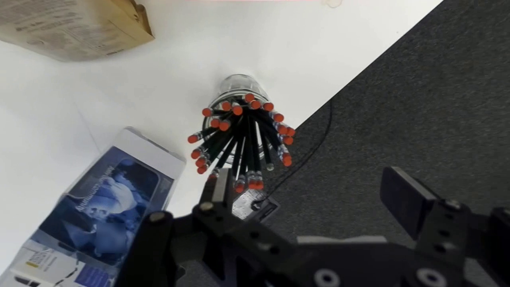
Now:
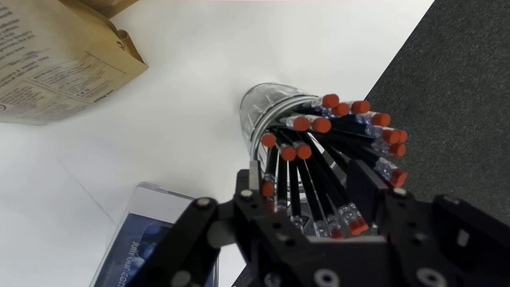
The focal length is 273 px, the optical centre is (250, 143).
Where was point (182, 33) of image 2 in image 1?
[186, 19]
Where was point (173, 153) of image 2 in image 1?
[158, 110]
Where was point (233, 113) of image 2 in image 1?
[212, 92]
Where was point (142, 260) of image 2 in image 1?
[113, 181]
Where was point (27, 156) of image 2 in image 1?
[46, 82]
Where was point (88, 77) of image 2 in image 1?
[106, 37]
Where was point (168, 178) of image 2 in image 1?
[150, 129]
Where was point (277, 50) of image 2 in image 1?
[258, 52]
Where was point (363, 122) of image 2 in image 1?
[271, 117]
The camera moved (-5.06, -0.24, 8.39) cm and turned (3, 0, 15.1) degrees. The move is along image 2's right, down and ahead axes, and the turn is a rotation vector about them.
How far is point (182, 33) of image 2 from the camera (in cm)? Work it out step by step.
In image 1: (186, 19)
Lens distortion: small
Corrected for the turn = (186, 19) rotated by (-3, 0, -15.1) degrees = (160, 56)
Shift in y = 56 - 33 = 23 px
Pixels from centre = 56 - 143 = -87 px
Depth = (focal length * move down - pixels from centre * move ahead) / shift = (273 * (-0.24) - (-87) * 8.39) / 23 = (-65.52 - (-729.93)) / 23 = 664.41 / 23 = 28.9 cm
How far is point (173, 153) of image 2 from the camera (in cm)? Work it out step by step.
In image 1: (158, 110)
Lens distortion: small
Corrected for the turn = (158, 110) rotated by (-3, 0, -15.1) degrees = (155, 149)
Shift in x = 155 - 173 = -18 px
Pixels from centre = 155 - 250 = -95 px
Depth = (focal length * move right - pixels from centre * move ahead) / shift = (273 * (-5.06) - (-95) * 8.39) / (-18) = (-1381.38 - (-797.05)) / (-18) = -584.33 / (-18) = 32.5 cm
